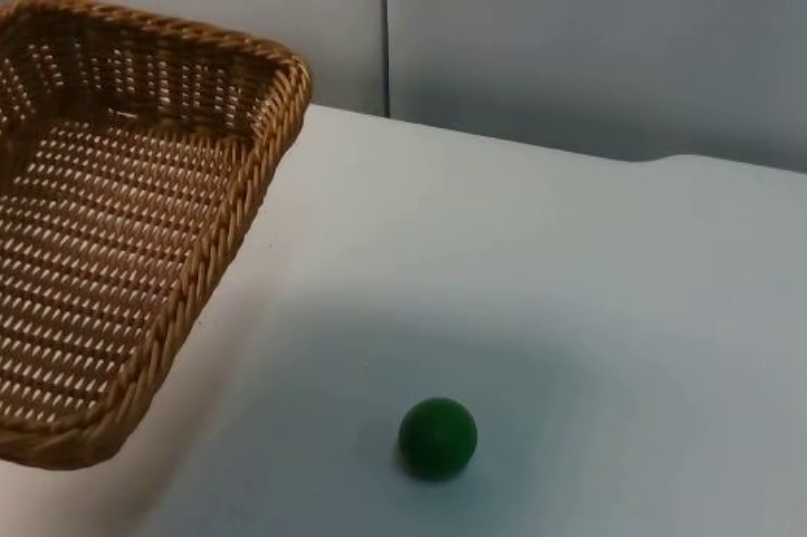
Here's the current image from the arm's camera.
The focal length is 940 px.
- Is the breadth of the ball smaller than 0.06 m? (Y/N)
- Y
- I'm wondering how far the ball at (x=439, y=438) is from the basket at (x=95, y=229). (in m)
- The distance from the basket to the ball is 0.239 m.
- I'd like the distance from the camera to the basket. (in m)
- The range from the camera to the basket is 0.558 m.
